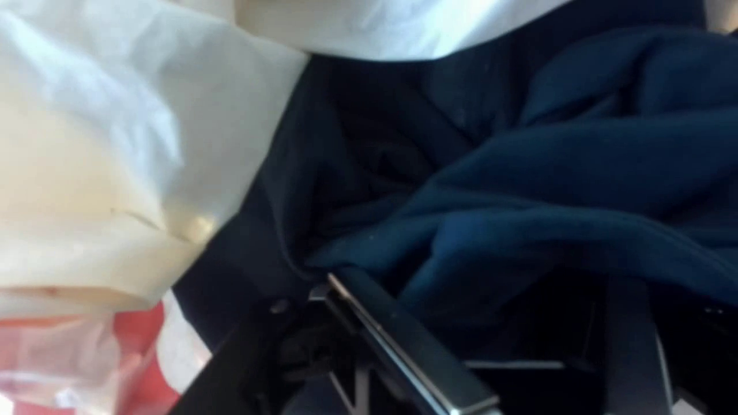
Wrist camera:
Q: Depth of the surface at <558, 23> from the viewer? A rough figure will do.
A: 121 millimetres
Q: Depth of the surface at <467, 101> from the viewer? A rough figure will do.
A: 127 millimetres
Q: Depth of the surface at <365, 134> from the viewer? A rough figure will do.
A: 136 millimetres
Q: Depth of the surface at <479, 105> from the viewer? A rough figure will do.
A: 126 millimetres
Q: Depth of the surface at <537, 85> from the viewer? A rough figure will do.
A: 120 millimetres
Q: Depth of the surface at <356, 157> from the viewer? A rough figure will do.
A: 134 millimetres
Q: Based on this photo, what's the distance between the surface at <479, 105> and the surface at <356, 157>? A rough figure will do.
A: 41 millimetres
